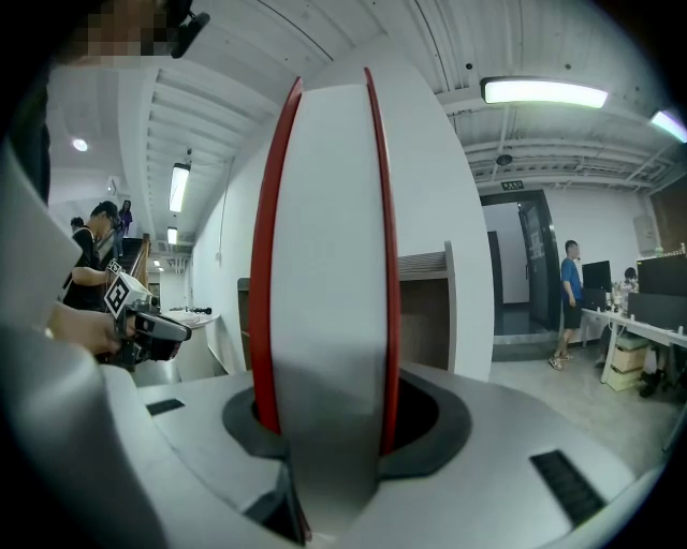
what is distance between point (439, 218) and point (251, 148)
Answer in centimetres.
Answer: 184.5cm.
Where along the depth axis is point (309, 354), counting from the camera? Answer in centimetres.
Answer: 6.1cm.
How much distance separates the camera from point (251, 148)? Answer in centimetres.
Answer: 122.8cm.
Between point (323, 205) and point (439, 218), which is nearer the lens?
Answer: Point (323, 205).
